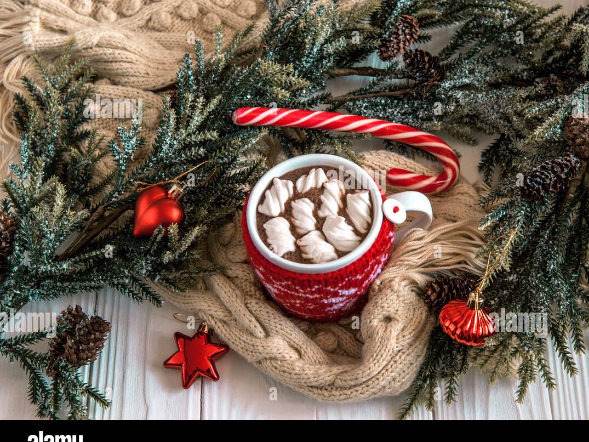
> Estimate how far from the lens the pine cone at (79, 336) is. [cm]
roughly 61.0 centimetres
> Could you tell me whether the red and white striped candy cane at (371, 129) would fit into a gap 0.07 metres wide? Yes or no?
yes
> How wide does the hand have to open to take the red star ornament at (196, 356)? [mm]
roughly 39 millimetres
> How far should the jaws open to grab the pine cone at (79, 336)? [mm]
roughly 33 millimetres
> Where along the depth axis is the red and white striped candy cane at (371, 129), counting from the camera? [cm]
roughly 66.4 centimetres
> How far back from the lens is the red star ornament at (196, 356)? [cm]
roughly 62.2 centimetres
